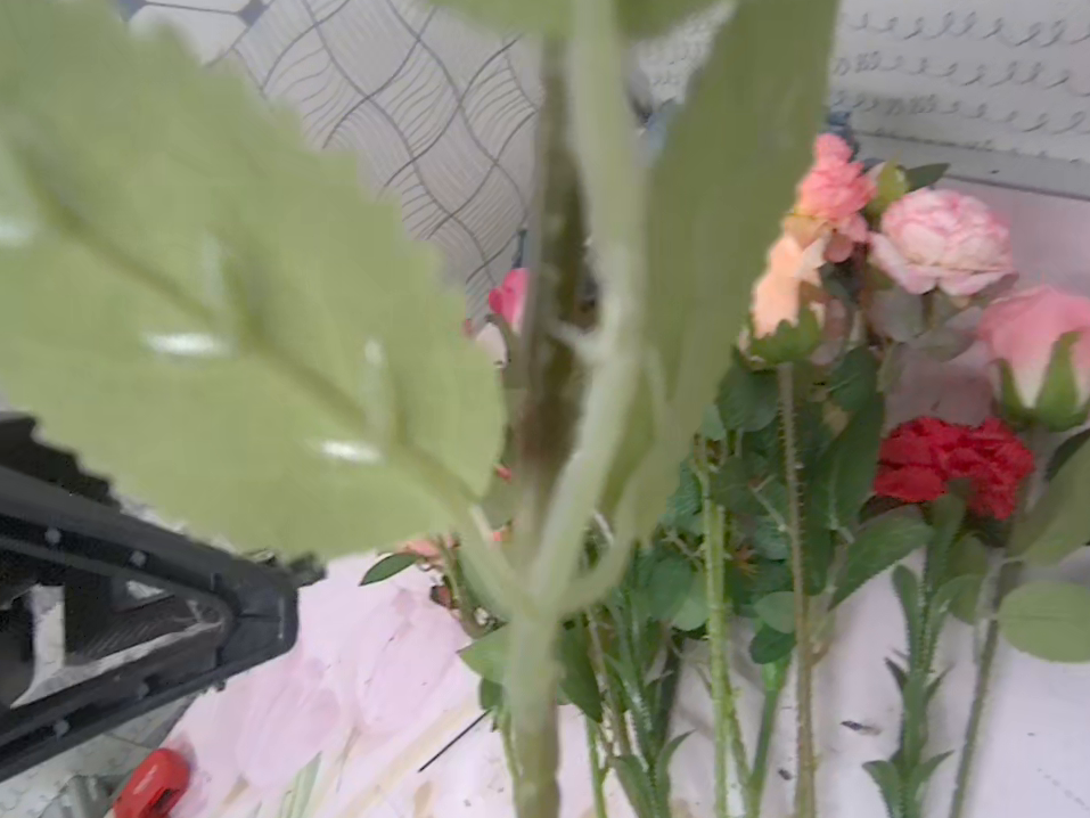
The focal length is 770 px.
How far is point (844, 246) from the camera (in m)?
0.369
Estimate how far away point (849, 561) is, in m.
0.293
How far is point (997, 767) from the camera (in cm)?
32.0
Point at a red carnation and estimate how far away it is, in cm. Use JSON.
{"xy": [929, 455], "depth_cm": 33.2}
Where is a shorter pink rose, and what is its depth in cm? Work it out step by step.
Position in the image: (944, 236)
Opposite edges: (938, 287), (952, 192)
Apparent size = sqrt((952 - 938)**2 + (287 - 192)**2) = 96 px
True size ~ 4.2 cm
Depth = focal length * true size / apparent size = 770 * 4.2 / 96 = 33.7 cm
